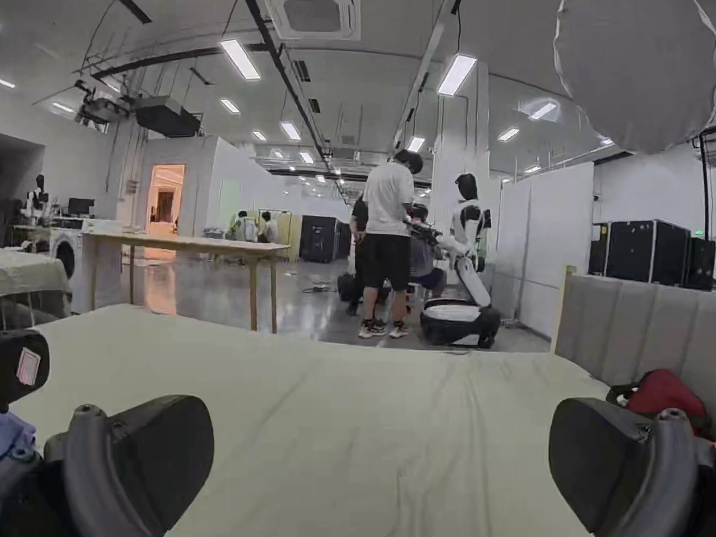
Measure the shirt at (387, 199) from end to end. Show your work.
Actual size ≈ 63.9 cm
Edge pixels: (385, 233), (391, 161)
Size in pixels = √((391 − 385)² + (233 − 161)²) = 72 px
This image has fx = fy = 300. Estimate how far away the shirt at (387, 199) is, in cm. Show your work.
Distance from the camera = focal length × actual size ÷ size in pixels = 300 × 63.9 ÷ 72 = 266.2 cm
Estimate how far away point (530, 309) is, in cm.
306.5
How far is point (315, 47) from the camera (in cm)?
540.2
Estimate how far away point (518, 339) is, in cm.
277.8
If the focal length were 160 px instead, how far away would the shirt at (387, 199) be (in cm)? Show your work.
Distance from the camera = focal length × actual size ÷ size in pixels = 160 × 63.9 ÷ 72 = 142.0 cm
